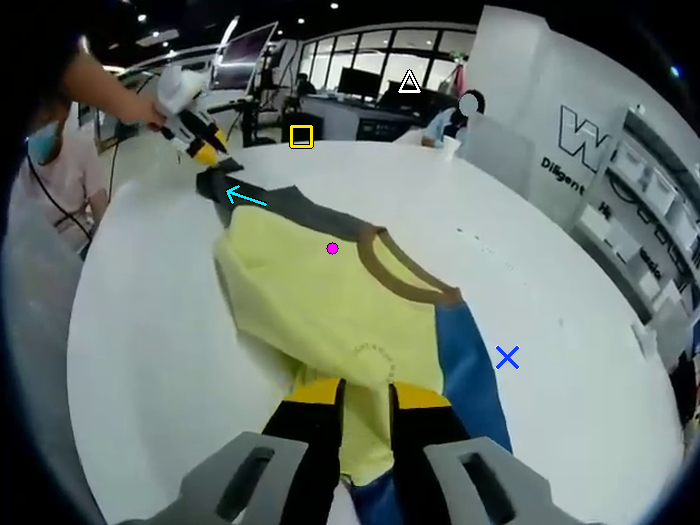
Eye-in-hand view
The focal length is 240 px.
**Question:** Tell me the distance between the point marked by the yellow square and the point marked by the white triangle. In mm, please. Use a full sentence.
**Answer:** A straight line from the point marked by the yellow square to the point marked by the white triangle would be 2213 mm long.

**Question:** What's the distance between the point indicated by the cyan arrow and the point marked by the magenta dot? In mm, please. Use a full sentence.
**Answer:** The distance from the point indicated by the cyan arrow to the point marked by the magenta dot is 200 mm.

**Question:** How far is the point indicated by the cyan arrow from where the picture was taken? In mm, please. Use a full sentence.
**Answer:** From the lens, the point indicated by the cyan arrow is about 317 mm away.

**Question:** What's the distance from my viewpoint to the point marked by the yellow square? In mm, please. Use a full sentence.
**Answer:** The range from the camera to the point marked by the yellow square is 2323 mm.

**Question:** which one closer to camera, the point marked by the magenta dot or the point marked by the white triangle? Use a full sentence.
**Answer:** Out of the point marked by the magenta dot and the point marked by the white triangle, closest to the camera is the point marked by the magenta dot.

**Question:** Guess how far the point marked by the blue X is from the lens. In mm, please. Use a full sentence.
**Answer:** The picture puts the point marked by the blue X at a depth of 191 mm.

